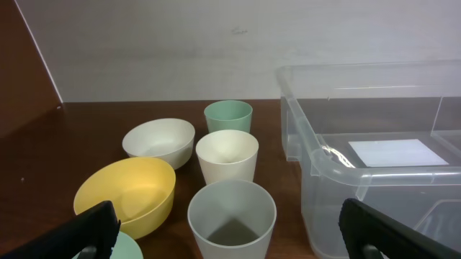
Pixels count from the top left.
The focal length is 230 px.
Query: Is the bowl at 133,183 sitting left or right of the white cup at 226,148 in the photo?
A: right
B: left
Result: B: left
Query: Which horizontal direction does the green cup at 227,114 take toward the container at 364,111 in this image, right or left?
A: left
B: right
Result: B: right
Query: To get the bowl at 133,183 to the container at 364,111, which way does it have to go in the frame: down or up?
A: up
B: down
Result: A: up
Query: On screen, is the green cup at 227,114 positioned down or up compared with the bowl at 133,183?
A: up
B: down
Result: A: up
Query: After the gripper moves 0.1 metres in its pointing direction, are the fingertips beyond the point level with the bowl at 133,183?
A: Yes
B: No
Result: B: No
